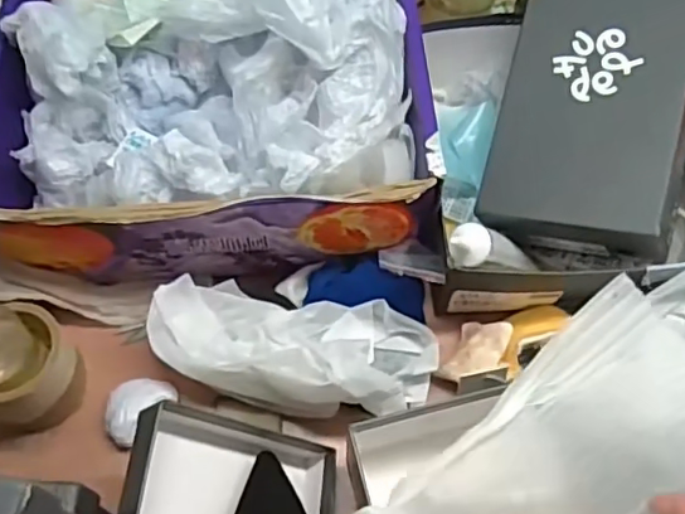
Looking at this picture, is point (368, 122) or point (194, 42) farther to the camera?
point (194, 42)

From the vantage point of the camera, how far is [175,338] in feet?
2.057

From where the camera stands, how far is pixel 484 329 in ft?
2.087

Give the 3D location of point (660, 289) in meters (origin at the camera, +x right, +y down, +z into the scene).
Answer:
(0.275, 0.028, 0.604)

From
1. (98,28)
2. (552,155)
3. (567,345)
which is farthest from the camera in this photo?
(98,28)

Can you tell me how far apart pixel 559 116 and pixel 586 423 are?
10.82 inches

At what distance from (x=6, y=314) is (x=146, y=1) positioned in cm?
34.0

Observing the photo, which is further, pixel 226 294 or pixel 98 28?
pixel 98 28

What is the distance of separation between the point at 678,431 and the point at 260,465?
1.012 ft

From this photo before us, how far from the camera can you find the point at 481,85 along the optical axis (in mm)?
778

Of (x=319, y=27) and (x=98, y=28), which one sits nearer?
(x=319, y=27)

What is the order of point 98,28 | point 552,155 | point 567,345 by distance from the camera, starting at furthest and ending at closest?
1. point 98,28
2. point 552,155
3. point 567,345

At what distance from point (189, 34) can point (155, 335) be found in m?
0.274

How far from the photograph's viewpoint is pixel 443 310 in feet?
2.211

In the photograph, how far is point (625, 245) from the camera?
23.71 inches

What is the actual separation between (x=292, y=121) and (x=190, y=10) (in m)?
0.148

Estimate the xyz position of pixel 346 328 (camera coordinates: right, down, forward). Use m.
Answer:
(0.004, 0.063, 0.626)

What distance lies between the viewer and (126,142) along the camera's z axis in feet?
2.245

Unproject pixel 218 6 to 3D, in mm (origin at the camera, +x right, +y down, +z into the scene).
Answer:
(-113, -228, 646)

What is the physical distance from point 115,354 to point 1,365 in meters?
0.099

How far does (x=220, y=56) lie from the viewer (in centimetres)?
70.2

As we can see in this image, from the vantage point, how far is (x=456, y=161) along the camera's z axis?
722 millimetres

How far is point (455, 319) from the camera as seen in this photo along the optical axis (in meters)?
0.673
